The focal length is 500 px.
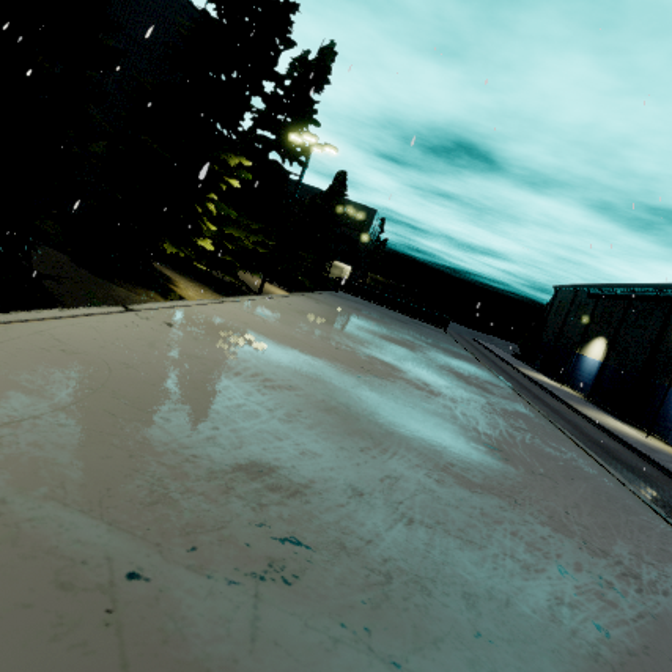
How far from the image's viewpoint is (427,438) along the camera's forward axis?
1.91 meters

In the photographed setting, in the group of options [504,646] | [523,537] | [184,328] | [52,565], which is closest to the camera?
[52,565]

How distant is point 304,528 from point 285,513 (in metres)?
0.05

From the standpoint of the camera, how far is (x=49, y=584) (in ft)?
2.11

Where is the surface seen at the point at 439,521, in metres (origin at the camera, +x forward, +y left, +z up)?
(1.23, -0.25, -0.44)

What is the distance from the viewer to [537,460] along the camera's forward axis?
2.21 metres

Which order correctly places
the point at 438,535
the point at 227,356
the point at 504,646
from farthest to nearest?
the point at 227,356, the point at 438,535, the point at 504,646

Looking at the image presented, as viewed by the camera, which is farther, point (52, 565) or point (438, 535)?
point (438, 535)

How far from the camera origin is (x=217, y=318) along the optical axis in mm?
2717

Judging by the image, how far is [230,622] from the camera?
69 centimetres

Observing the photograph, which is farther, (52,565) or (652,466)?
(652,466)

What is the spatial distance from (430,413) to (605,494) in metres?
0.78

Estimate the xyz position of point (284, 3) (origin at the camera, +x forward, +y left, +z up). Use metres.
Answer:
(20.95, 2.20, 14.23)

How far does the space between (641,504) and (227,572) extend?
6.55ft

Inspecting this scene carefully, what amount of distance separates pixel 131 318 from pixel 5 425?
1.14 m

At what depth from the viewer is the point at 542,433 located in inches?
114

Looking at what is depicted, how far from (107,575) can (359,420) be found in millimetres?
1181

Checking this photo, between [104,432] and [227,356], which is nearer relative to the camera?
[104,432]

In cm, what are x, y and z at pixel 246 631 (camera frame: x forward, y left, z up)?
(68, 12, -38)

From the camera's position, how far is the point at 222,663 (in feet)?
2.04

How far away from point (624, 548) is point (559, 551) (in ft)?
1.16

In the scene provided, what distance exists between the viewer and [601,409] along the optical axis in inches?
2255

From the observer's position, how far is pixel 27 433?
3.13 ft
